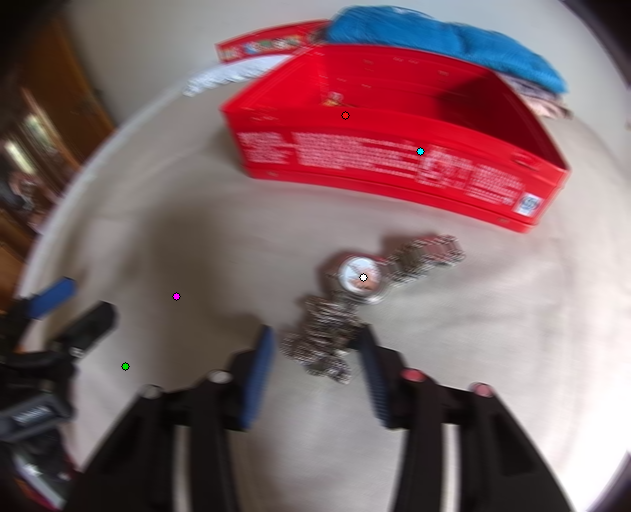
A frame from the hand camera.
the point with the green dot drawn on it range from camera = 128 millimetres
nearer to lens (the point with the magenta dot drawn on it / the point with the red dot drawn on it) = the point with the red dot drawn on it
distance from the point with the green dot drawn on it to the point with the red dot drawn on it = 226 millimetres
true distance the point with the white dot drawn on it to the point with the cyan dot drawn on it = 82 millimetres
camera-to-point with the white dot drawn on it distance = 129 millimetres
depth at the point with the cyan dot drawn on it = 120 millimetres
